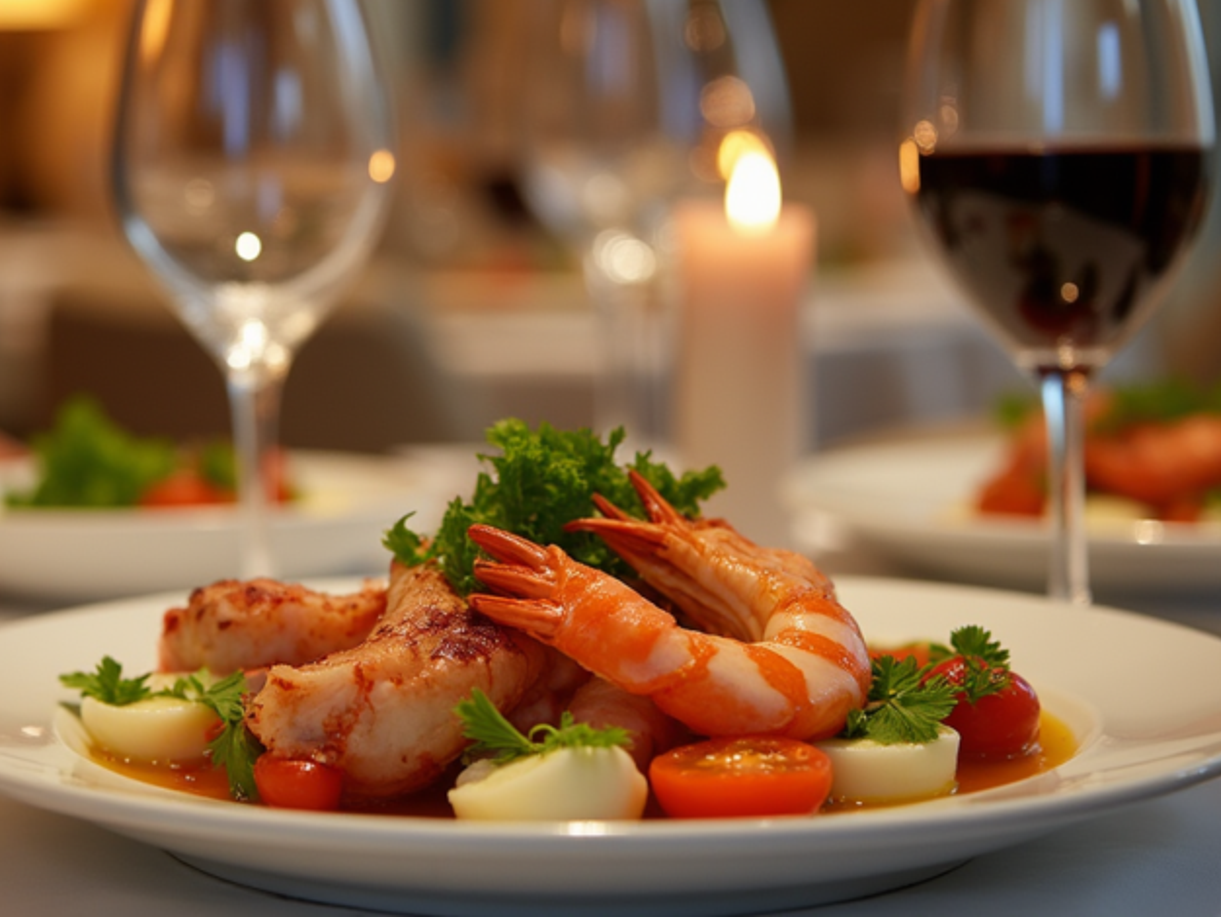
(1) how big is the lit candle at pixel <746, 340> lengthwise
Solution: 0.137 m
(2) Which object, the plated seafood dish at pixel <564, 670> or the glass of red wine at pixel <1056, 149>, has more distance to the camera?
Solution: the glass of red wine
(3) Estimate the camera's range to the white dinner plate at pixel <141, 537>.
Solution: 0.932 m
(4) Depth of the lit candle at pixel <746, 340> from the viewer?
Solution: 1.039 m
